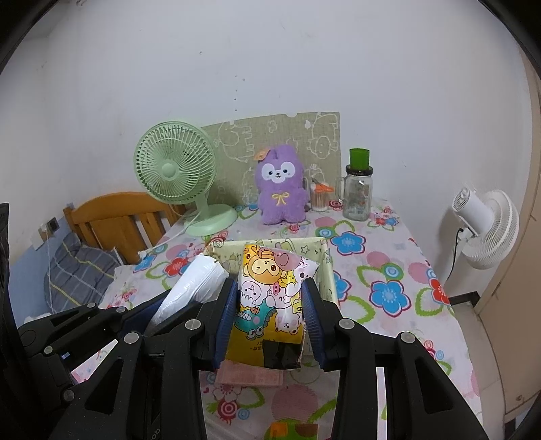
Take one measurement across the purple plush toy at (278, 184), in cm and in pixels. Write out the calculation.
Actual span ≈ 12.1 cm
Endpoints: (257, 187), (302, 182)
Span in the image = √((302 − 257)² + (187 − 182)²) = 45 px
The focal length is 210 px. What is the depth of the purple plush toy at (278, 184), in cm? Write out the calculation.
Distance from the camera = focal length × actual span ÷ span in the image = 210 × 12.1 ÷ 45 = 56.5 cm
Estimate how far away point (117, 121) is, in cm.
56.1
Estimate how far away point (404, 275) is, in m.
0.337
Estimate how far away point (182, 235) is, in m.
0.579
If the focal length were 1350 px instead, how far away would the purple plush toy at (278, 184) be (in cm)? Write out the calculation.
Distance from the camera = focal length × actual span ÷ span in the image = 1350 × 12.1 ÷ 45 = 363.0 cm
